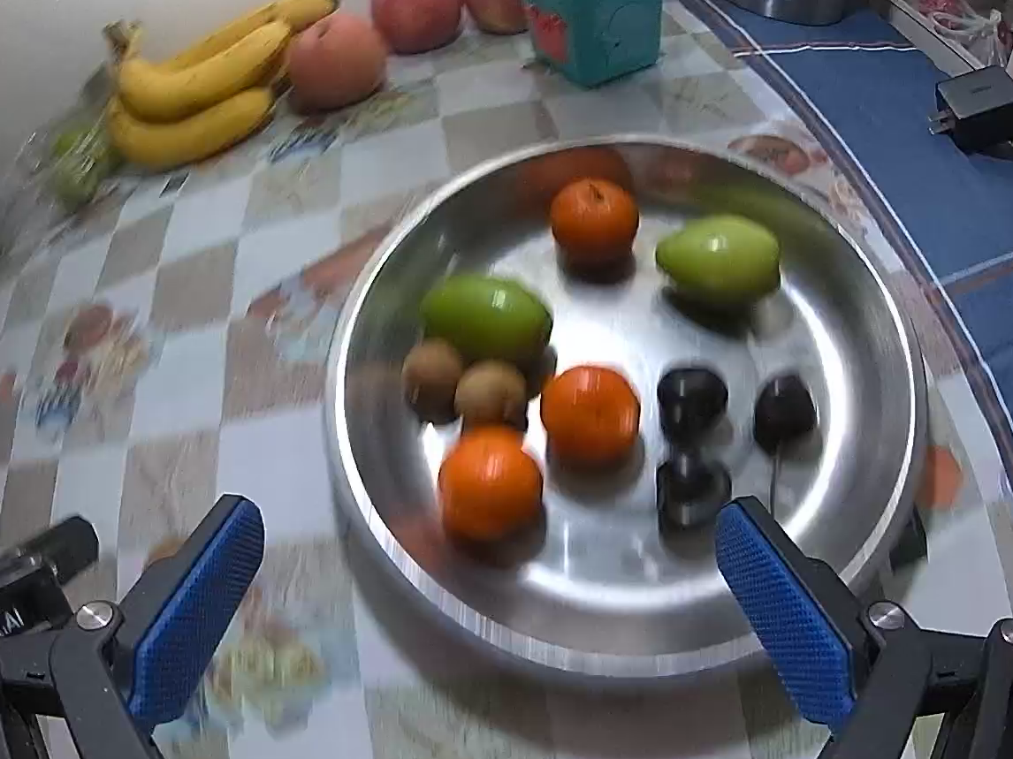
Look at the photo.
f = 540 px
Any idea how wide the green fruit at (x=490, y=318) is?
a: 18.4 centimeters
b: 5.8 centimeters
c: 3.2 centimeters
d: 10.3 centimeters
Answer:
c
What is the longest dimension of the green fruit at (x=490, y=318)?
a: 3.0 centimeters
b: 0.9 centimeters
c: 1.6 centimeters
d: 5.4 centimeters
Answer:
d
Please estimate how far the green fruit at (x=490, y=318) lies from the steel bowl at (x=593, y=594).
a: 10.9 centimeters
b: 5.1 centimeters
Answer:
a
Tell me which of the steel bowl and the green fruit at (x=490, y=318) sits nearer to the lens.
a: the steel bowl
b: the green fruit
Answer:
a
